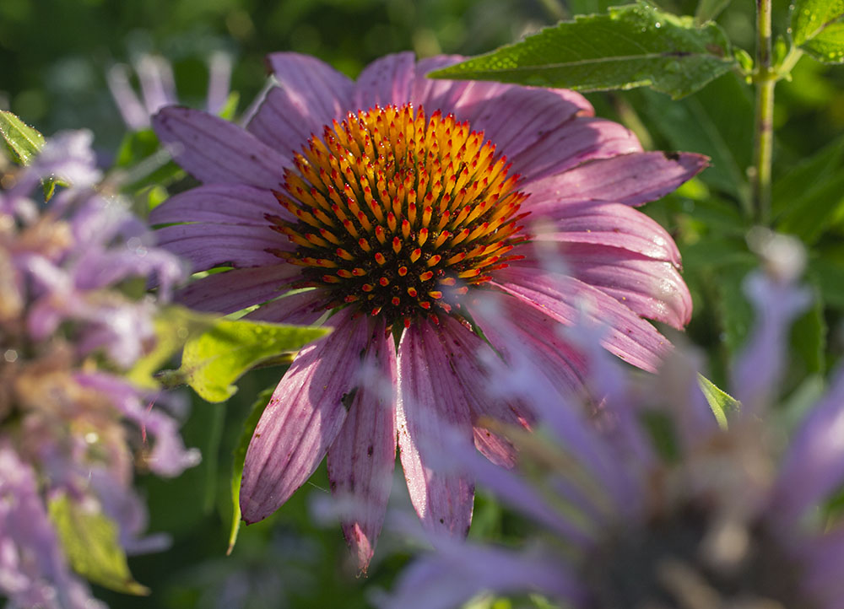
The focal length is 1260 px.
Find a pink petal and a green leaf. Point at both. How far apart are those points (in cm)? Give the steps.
Pink petal: at (367, 450), depth ≈ 16.6 cm
Green leaf: at (242, 460), depth ≈ 17.0 cm
Difference in the image plane ≈ 1.7 cm
Depth difference = 17.0 − 16.6 = 0.4 cm
Total distance = √(difference in the image plane² + depth difference²) = √(1.7² + 0.4²) = 1.7 cm
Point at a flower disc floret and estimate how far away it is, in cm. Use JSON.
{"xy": [399, 212], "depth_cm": 18.3}
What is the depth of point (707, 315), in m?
0.227
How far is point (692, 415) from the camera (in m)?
0.130
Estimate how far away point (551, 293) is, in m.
0.174
